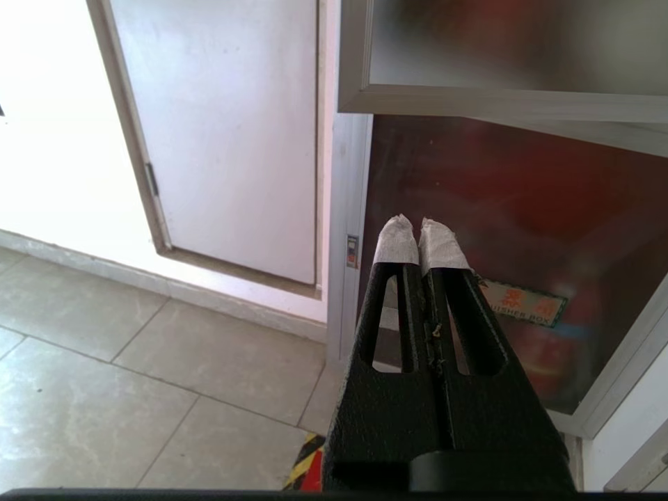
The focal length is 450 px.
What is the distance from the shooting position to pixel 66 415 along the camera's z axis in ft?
4.110

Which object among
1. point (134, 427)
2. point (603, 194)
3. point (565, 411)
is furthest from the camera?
point (134, 427)

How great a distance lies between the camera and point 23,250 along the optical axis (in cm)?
171.3

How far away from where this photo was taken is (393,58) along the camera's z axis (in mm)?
682

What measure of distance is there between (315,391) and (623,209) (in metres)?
0.944

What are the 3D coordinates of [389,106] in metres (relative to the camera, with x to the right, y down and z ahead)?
(0.062, -0.161, 0.497)

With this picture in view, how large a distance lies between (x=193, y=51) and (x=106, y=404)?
944 millimetres

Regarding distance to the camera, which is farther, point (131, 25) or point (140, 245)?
point (140, 245)

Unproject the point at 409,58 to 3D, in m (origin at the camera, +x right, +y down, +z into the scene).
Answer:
(0.115, -0.292, 0.673)

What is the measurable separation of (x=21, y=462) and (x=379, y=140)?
1.157m

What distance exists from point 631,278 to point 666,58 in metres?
0.403

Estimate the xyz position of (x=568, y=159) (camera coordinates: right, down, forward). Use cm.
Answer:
(36.4, -14.2, 66.5)

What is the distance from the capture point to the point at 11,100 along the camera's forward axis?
1294 mm

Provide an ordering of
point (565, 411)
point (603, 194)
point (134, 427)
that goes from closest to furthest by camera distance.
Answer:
point (603, 194)
point (565, 411)
point (134, 427)

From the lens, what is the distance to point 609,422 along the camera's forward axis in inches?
36.64

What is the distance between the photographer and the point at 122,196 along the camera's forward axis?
1.379 meters

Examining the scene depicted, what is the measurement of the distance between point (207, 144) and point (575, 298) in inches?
37.05

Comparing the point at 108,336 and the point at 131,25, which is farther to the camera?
the point at 108,336

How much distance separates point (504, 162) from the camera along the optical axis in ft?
2.322

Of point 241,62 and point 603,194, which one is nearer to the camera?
point 603,194

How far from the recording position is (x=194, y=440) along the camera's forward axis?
47.25 inches

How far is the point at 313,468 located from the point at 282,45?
99.9 centimetres

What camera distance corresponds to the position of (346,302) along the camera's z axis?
3.397 ft
